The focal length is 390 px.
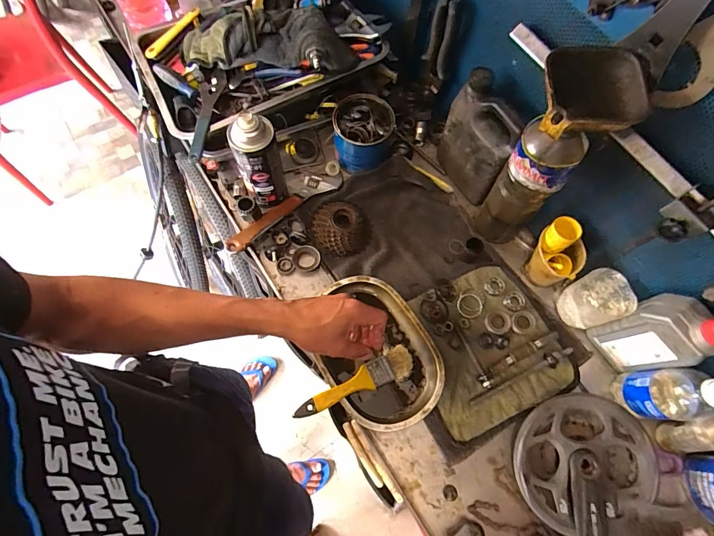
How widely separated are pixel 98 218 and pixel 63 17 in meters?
1.095

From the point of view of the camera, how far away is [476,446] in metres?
0.536

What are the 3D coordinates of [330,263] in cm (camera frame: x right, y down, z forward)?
(-4.4, -0.7, 63.2)

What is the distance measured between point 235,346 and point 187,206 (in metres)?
0.525

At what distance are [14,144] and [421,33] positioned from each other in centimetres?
183.4

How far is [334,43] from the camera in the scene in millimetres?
601

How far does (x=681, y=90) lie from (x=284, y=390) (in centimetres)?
127.7

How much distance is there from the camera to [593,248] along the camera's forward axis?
58.2 centimetres

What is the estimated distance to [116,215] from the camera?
5.567 feet

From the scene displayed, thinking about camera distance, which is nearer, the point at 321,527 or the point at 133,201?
the point at 321,527

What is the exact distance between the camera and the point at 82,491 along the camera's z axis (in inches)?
8.72

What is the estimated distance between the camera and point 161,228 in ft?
4.000

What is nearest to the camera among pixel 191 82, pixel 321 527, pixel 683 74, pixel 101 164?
pixel 683 74

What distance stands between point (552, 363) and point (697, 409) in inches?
6.49

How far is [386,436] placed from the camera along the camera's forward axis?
537mm

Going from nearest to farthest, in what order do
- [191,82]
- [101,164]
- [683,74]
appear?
1. [683,74]
2. [191,82]
3. [101,164]

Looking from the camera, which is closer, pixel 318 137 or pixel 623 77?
pixel 623 77

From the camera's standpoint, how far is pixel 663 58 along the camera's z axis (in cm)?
36.2

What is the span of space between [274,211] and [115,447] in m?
0.427

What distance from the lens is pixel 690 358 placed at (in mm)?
461

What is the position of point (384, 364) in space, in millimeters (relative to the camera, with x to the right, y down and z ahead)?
(39, 137, 544)

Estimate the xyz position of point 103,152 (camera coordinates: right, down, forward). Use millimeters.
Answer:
(-1123, -511, 1708)

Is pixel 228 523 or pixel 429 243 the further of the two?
pixel 429 243
